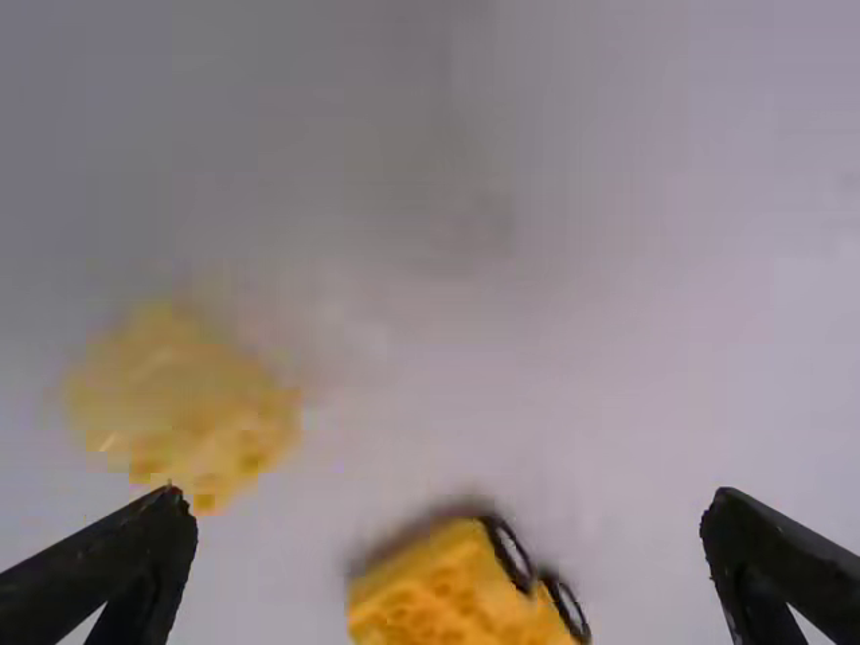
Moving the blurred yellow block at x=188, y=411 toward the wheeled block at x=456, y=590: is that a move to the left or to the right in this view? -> right
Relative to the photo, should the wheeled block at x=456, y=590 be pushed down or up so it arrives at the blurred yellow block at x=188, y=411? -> up
